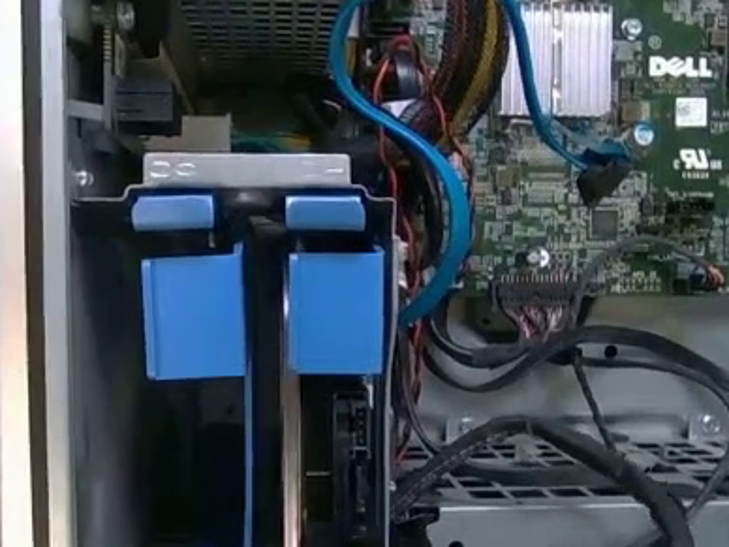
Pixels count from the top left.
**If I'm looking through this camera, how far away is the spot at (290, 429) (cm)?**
The depth is 16.5cm.

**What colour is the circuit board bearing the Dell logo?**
The circuit board is green.

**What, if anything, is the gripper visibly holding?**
Nothing; no gripper is visible.

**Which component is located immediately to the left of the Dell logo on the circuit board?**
A silver finned heat sink is immediately to the left of the Dell logo.

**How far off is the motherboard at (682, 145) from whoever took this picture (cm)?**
Roughly 31.8cm.

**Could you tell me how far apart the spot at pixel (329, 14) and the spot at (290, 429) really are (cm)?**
Looks like 12.3cm.

